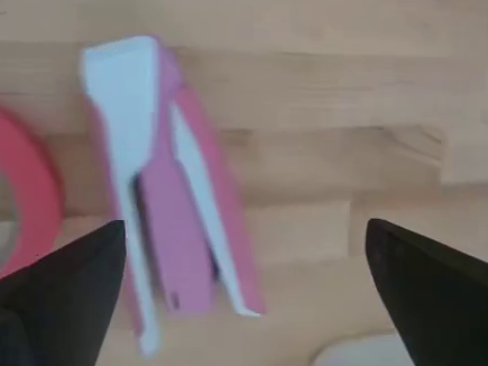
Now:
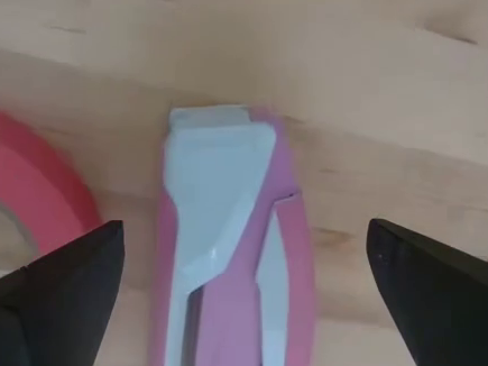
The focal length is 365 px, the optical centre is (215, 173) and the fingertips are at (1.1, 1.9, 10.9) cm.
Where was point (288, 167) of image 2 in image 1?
[173, 68]
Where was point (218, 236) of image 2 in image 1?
[136, 125]
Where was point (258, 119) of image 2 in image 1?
[141, 37]
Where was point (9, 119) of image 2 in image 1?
out of view
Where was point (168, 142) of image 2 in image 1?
[83, 68]
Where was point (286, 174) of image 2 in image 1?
[172, 72]
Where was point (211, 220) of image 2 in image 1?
[128, 114]
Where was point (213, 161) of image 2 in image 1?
[117, 69]
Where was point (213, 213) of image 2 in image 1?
[129, 109]
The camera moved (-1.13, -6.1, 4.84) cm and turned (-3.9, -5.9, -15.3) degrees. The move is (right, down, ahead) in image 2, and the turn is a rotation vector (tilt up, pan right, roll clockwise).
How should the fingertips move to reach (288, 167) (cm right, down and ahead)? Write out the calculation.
Match in image 1: (173, 68)
Lens distortion: small
Without the rotation = (173, 68) rotated by (3.9, 5.9, 15.3) degrees = (243, 39)
Shift in y = 39 − 167 = -128 px
Pixels from centre = 39 − 173 = -134 px
Depth = (focal length × move down − pixels from centre × move ahead) / shift = (365 × (-6.1) − (-134) × 4.84) / (-128) = (-2226.5 − (-648.56)) / (-128) = -1577.94 / (-128) = 12.3 cm
Right of the camera = (x − centre x) × depth / focal length = (288 − 215) × 12.3 / 365 = 2.5 cm
Down from the camera = (y − centre y) × depth / focal length = (167 − 173) × 12.3 / 365 = -0.2 cm
From the fingertips = (right, down, depth) − fingertips = (2.5, -0.2, 12.3) − (1.1, 1.9, 10.9) = (1.4, -2.1, 1.4) cm
Between the fingers? no
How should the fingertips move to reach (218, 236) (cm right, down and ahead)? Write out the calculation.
Match in image 1: (136, 125)
Lens distortion: small
Without the rotation = (136, 125) rotated by (3.9, 5.9, 15.3) degrees = (192, 86)
Shift in y = 86 − 236 = -150 px
Pixels from centre = 86 − 173 = -87 px
Depth = (focal length × move down − pixels from centre × move ahead) / shift = (365 × (-6.1) − (-87) × 4.84) / (-150) = (-2226.5 − (-421.08)) / (-150) = -1805.42 / (-150) = 12.0 cm
Right of the camera = (x − centre x) × depth / focal length = (218 − 215) × 12.0 / 365 = 0.1 cm
Down from the camera = (y − centre y) × depth / focal length = (236 − 173) × 12.0 / 365 = 2.1 cm
From the fingertips = (right, down, depth) − fingertips = (0.1, 2.1, 12.0) − (1.1, 1.9, 10.9) = (-1.0, 0.2, 1.1) cm
Between the fingers? maybe
